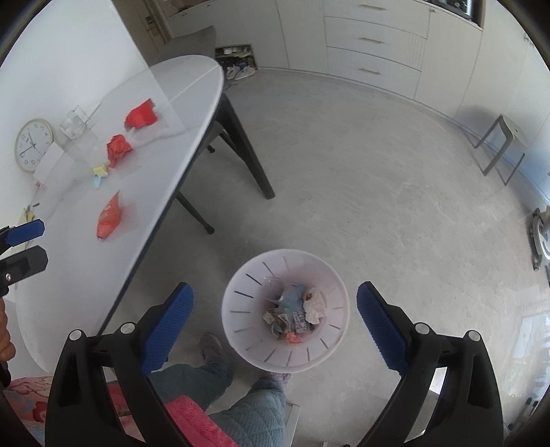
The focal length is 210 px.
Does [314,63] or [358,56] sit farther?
[314,63]

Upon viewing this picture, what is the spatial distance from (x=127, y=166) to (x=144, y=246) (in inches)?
7.45

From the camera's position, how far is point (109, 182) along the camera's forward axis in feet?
1.020

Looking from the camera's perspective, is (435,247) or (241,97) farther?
(241,97)

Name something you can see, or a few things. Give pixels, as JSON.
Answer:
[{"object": "clear holder", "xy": [74, 123]}, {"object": "clock", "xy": [32, 144]}]

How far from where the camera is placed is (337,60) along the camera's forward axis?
1.329 meters

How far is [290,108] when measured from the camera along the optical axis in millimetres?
1410

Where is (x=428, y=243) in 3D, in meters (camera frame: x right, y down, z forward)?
(0.771, 0.083, 0.858)

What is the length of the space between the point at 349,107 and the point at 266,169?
2.737 ft

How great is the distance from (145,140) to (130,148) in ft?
0.113

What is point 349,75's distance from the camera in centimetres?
141.1

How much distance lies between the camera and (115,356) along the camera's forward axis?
0.157ft

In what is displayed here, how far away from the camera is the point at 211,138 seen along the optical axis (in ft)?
2.625

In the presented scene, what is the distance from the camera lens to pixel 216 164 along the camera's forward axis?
4.234ft

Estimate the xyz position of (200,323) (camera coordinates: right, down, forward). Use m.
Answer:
(-0.354, 0.466, 0.903)

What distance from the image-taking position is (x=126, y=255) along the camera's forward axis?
0.768 ft

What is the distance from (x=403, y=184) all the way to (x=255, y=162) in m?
0.815

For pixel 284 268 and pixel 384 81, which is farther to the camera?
pixel 384 81
